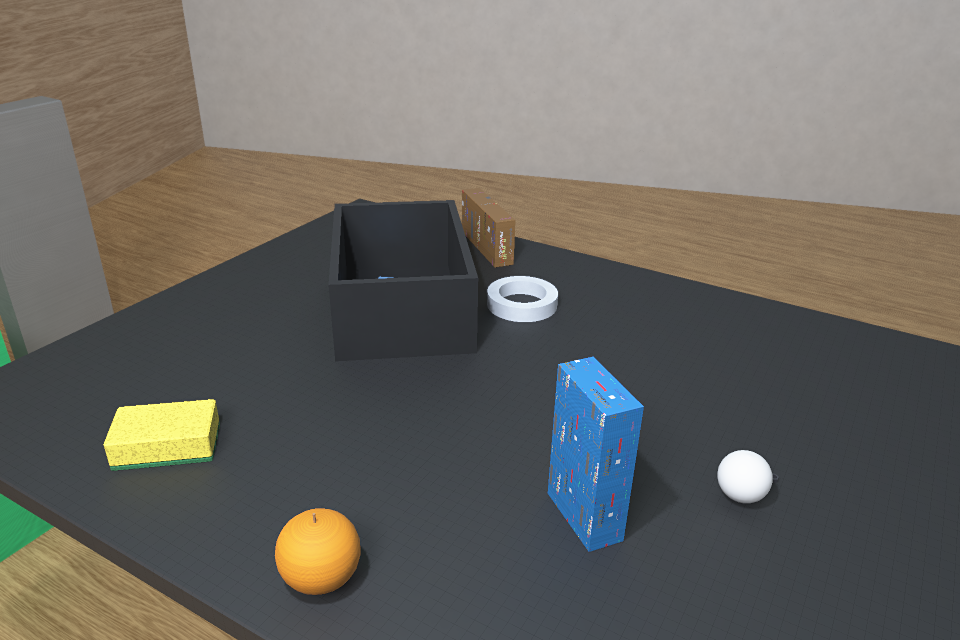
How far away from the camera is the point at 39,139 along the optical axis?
2.089 m

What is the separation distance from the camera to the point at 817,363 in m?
1.088

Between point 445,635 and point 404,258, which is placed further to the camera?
point 404,258

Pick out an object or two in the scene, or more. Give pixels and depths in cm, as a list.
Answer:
- sponge (162, 435): 85.8 cm
- ball (745, 476): 80.4 cm

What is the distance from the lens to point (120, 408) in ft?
2.956

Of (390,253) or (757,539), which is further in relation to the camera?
(390,253)

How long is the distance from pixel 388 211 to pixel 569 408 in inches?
25.03

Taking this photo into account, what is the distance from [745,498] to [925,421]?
33.3cm

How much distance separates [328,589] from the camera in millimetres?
694

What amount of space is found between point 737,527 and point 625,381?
28.1 centimetres

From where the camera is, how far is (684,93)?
4.200 meters

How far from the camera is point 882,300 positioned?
3.277m

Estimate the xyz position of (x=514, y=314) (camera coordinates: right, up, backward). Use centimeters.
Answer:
(5.3, 0.8, -117.3)

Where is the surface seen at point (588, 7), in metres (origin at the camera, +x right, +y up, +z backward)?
(0.582, 1.677, -4.101)

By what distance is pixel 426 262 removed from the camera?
1332 mm

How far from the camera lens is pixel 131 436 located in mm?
856

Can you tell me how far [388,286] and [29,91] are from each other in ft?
11.048

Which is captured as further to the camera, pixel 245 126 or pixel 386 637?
pixel 245 126
